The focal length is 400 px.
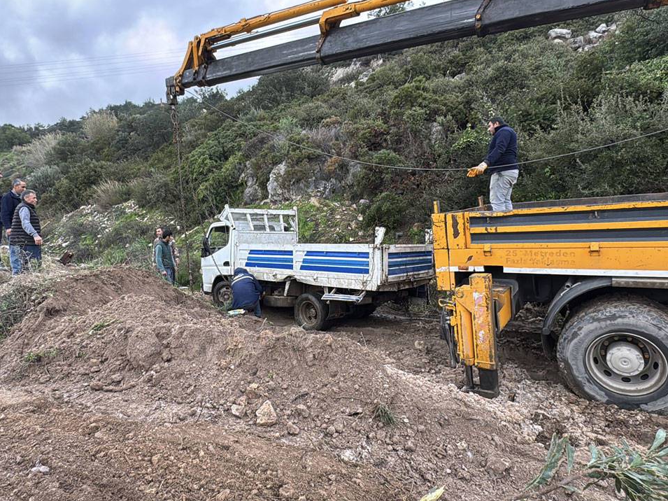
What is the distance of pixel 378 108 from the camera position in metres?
13.3

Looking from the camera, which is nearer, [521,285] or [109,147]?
[521,285]

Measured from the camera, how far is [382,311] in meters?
8.18

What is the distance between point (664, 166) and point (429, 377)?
5.69m

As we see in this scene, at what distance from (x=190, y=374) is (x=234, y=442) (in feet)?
3.39

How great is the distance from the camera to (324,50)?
4962 millimetres

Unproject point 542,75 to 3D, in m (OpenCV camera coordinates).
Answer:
(5.02, -4.27, 10.20)

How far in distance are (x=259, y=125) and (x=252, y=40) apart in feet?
36.6

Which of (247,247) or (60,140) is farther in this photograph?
(60,140)

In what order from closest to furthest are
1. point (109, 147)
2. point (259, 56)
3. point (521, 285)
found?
point (521, 285) → point (259, 56) → point (109, 147)

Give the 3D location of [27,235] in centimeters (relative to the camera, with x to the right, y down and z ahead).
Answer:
(-493, -24, 604)

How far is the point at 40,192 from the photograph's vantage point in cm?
1951

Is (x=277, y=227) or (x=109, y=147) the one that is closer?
(x=277, y=227)

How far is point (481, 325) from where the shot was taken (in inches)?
143

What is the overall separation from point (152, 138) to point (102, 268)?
17.7 m

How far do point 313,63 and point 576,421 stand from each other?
4782 millimetres

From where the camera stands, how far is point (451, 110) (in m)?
10.8

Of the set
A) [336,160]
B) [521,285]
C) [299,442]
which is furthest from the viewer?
[336,160]

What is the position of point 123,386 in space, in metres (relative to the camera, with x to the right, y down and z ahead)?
(-1.82, 1.17, 3.30)

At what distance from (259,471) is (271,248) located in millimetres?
5306

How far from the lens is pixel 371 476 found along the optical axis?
8.01ft

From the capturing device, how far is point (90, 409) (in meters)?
2.93

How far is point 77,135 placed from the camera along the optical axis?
2644cm
